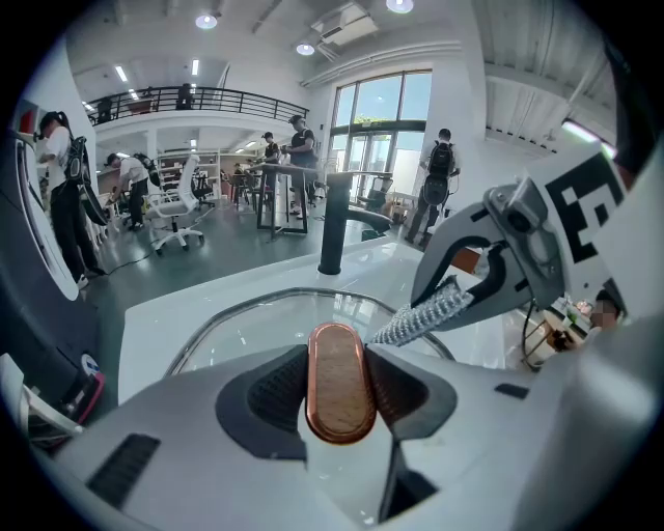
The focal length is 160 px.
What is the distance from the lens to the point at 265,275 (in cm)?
26.3

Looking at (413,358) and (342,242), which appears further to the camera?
(342,242)

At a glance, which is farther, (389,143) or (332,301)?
(389,143)

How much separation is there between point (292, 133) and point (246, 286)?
6.139 m

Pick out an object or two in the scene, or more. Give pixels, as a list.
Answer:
- railed mezzanine (188,103)

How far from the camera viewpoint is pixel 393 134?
3.118m

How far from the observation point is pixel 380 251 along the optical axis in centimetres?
44.2

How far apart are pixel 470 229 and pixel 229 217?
298.3 cm

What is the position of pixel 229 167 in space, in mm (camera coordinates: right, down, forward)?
(-3058, -2914, 3658)

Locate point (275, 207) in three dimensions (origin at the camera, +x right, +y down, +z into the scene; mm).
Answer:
(-596, -598, 1505)

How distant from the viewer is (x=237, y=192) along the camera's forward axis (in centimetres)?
318.9

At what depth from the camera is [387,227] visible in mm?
221

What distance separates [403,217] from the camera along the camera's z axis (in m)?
3.215

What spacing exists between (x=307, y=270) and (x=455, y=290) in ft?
0.824

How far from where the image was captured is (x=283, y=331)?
0.585 feet

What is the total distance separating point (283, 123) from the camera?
3.907m

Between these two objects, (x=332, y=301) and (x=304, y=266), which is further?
(x=304, y=266)

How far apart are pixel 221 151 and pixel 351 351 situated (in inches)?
228.15
